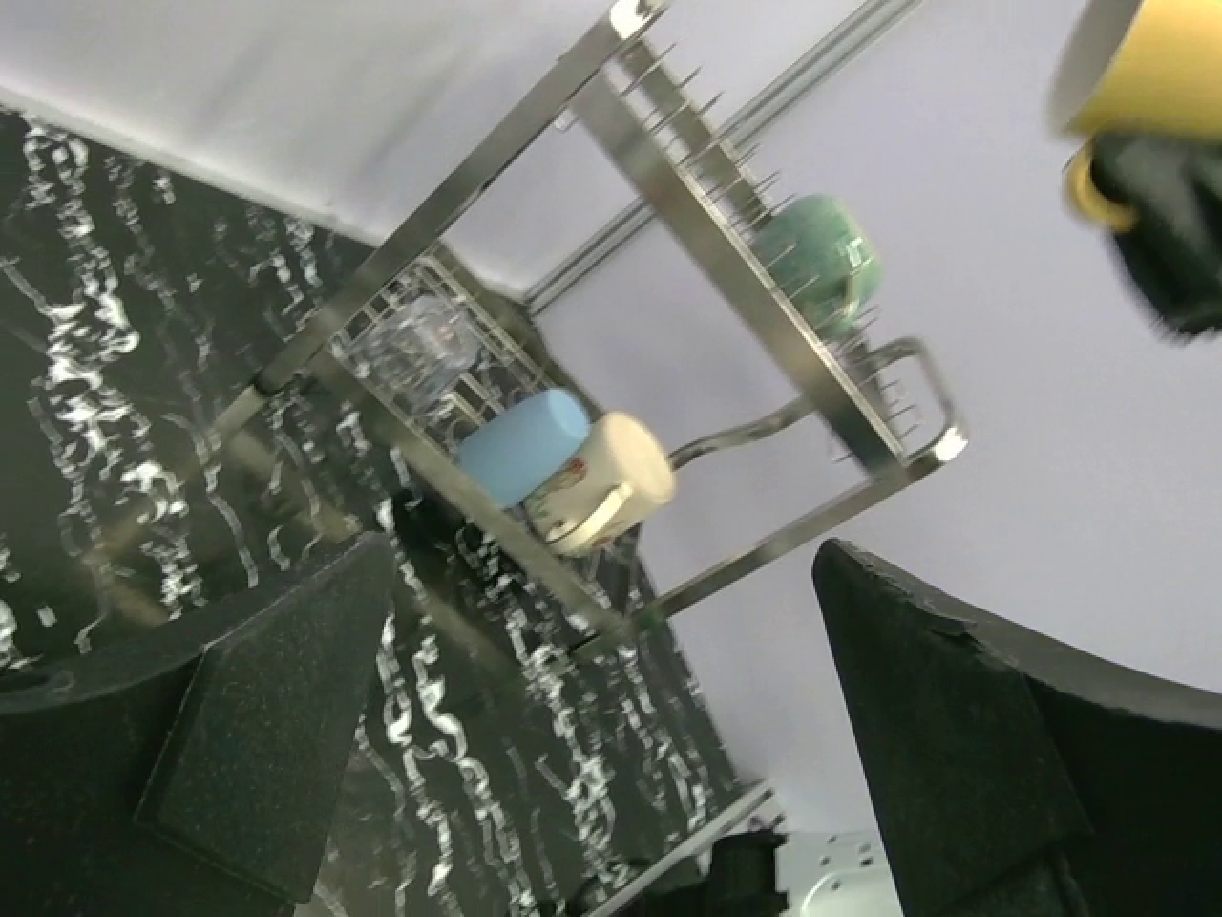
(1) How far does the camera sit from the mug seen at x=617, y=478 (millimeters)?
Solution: ~668 millimeters
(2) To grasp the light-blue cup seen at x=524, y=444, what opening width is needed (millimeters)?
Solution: ~67 millimeters
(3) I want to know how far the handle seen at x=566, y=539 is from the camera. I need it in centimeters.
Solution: ~66.6 centimeters
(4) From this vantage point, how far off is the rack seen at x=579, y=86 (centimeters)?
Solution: ~46.0 centimeters
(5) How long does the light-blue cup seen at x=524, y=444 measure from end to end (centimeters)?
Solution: ~11.3 centimeters
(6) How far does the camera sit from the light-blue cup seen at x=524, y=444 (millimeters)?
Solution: ~641 millimeters
